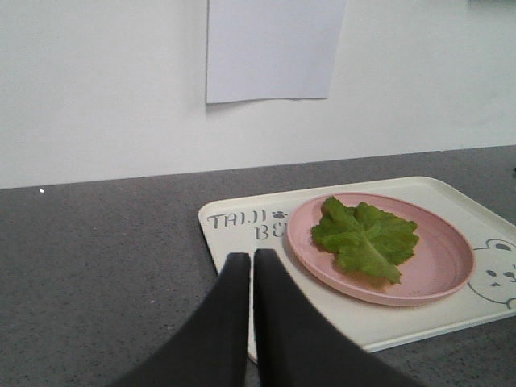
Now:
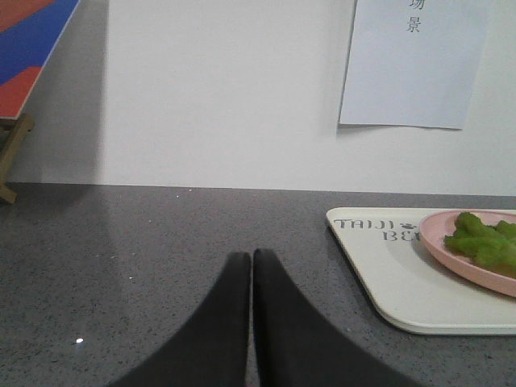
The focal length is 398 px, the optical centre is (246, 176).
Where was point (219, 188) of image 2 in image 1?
[79, 183]
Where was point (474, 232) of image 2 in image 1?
[337, 222]
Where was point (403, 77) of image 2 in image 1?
[268, 49]
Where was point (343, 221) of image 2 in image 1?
[216, 217]
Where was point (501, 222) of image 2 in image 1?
[362, 203]
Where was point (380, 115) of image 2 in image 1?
[248, 90]
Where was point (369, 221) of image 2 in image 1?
[243, 213]
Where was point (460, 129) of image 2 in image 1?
[326, 97]
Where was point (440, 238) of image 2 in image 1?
[308, 230]
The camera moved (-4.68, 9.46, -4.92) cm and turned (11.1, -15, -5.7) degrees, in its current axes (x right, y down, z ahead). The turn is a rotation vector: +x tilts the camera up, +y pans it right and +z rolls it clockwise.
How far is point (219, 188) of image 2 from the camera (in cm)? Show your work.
In image 1: (79, 183)
Lens distortion: small
Corrected for the turn = (79, 183) rotated by (-11.1, 15, 5.7) degrees = (186, 247)
Disparity in y = 247 - 188 = 59 px
Pixels from centre = 247 - 176 = 71 px
Depth = (focal length * move down - pixels from centre * move ahead) / disparity = (398 * 9.46 - 71 * (-4.92)) / 59 = (3765.08 - (-349.32)) / 59 = 4114.4 / 59 = 69.7 cm
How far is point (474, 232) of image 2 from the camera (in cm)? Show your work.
In image 1: (337, 222)
Lens distortion: small
Corrected for the turn = (337, 222) rotated by (-11.1, 15, 5.7) degrees = (454, 329)
Disparity in y = 329 - 232 = 97 px
Pixels from centre = 329 - 176 = 153 px
Depth = (focal length * move down - pixels from centre * move ahead) / disparity = (398 * 9.46 - 153 * (-4.92)) / 97 = (3765.08 - (-752.76)) / 97 = 4517.84 / 97 = 46.6 cm
